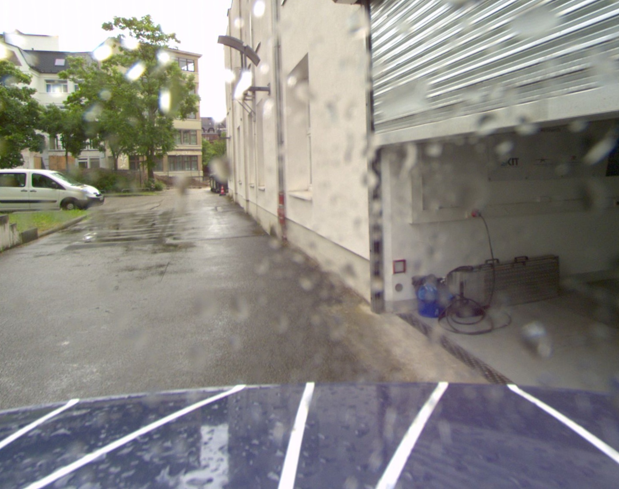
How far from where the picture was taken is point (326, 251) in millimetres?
5454

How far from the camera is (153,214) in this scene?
15433mm

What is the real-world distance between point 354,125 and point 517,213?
6.67 feet

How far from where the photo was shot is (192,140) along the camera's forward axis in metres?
62.5

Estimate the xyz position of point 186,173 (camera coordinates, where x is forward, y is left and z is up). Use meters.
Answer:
(62.34, 19.79, 11.44)

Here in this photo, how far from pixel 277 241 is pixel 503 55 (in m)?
6.85

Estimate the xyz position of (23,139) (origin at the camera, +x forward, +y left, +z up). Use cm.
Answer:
(2766, 2063, 759)

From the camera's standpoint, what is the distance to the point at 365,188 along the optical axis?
3892 millimetres

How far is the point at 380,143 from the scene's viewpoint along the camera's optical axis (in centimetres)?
348

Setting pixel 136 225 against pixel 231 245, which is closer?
pixel 231 245

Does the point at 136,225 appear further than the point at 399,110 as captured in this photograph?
Yes

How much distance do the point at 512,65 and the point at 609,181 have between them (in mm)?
3681

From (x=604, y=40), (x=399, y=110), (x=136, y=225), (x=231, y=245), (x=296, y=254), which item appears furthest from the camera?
(x=136, y=225)

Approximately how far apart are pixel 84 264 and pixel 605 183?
27.9 feet

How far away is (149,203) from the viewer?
2083 cm

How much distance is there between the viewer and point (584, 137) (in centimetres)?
161

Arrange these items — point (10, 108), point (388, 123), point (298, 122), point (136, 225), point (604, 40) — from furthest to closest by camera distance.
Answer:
point (10, 108) > point (136, 225) > point (298, 122) > point (388, 123) > point (604, 40)

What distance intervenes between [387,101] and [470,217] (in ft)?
5.49

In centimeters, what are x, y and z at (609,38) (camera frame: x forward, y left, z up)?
(143, -117, 80)

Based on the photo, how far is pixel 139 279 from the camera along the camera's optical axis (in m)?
6.47

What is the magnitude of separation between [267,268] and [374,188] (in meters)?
3.40

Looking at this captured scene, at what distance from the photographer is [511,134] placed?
201 centimetres

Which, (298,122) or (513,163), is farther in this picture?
(298,122)
